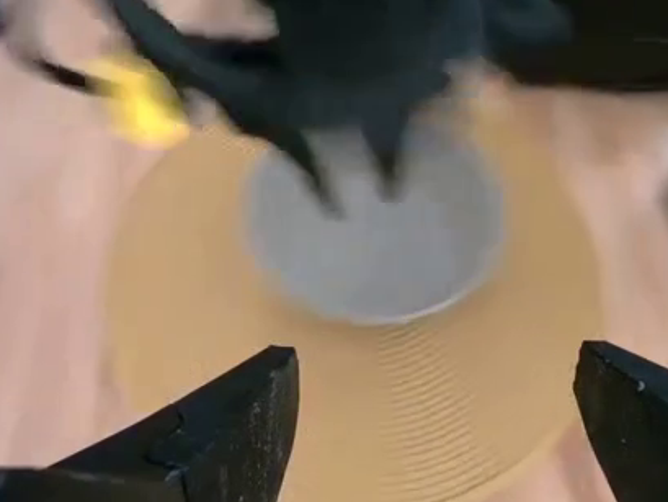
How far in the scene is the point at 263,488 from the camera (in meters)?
0.085

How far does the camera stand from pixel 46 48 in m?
0.514

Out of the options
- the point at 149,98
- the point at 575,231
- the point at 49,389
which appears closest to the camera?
the point at 149,98

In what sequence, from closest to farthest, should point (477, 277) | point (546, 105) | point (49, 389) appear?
point (477, 277) < point (49, 389) < point (546, 105)

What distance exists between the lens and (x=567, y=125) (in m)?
0.465

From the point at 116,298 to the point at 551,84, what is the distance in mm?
419

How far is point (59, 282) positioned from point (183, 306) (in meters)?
0.092

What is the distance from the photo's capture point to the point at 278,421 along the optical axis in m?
0.090

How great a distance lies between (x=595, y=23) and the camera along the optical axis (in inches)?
16.62

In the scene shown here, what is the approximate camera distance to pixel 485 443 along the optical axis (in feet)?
1.102

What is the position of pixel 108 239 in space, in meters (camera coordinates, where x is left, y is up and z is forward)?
(0.166, 0.008, 0.416)

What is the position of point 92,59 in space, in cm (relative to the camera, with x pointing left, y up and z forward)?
(21.6, 17.2, 50.8)

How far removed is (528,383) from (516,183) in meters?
0.170

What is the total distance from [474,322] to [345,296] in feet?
0.313

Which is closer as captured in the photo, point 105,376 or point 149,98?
point 149,98

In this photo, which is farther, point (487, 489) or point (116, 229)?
point (116, 229)

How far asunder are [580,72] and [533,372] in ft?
0.939

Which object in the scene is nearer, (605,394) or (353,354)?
(605,394)

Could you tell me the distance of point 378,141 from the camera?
24.4 cm

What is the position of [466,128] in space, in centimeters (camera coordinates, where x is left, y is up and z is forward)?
(-11.8, 10.8, 46.3)

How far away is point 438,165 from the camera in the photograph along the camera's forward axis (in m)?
0.391

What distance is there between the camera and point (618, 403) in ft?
0.282

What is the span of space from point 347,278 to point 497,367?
124 millimetres
